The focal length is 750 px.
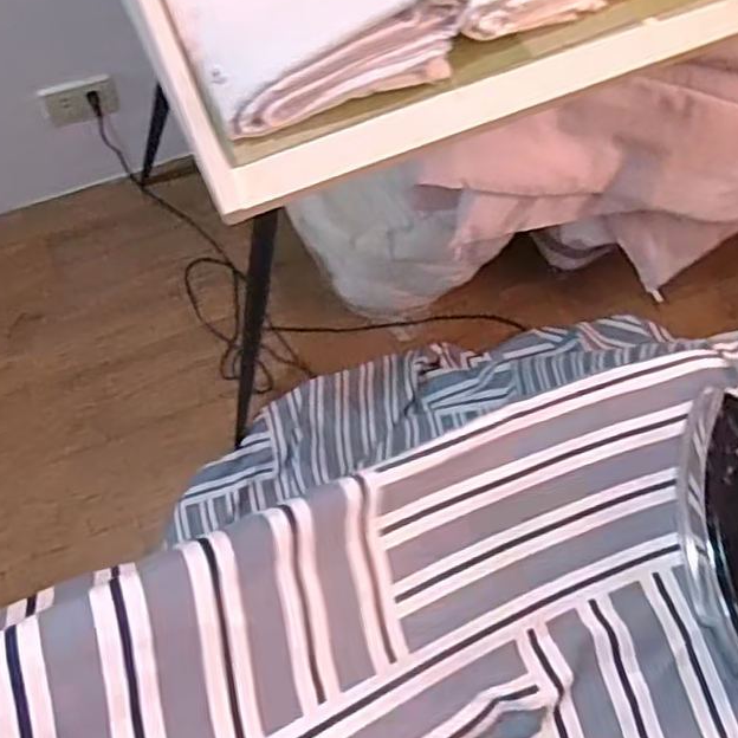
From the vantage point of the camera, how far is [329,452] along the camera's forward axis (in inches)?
50.91

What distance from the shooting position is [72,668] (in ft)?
1.359

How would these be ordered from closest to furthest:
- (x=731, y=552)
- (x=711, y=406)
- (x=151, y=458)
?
(x=731, y=552), (x=711, y=406), (x=151, y=458)

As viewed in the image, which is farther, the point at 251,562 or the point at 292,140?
the point at 292,140

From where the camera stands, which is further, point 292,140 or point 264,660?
point 292,140

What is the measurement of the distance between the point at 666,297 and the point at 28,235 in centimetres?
121.8

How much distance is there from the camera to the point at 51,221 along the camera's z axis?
56.70 inches

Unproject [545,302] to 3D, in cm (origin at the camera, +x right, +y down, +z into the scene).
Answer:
(34.0, -13.0, 144.7)

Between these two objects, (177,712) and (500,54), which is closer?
(177,712)

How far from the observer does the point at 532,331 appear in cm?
138.6

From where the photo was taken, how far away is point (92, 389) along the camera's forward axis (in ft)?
4.343

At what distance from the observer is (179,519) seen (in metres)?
1.230

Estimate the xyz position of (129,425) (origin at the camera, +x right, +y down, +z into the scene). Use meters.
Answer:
(-0.417, 0.096, 1.307)

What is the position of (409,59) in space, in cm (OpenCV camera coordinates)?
(3.6, -27.1, 63.7)

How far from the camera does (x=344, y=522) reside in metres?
0.520

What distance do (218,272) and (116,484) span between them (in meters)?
0.415

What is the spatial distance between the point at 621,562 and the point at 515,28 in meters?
0.482

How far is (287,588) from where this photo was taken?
490 mm

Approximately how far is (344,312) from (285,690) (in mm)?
973

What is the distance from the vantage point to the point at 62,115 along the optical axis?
1200 millimetres

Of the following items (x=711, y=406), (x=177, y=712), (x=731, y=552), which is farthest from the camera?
(x=711, y=406)

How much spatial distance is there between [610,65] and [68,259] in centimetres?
106.3

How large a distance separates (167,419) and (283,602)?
0.874 metres
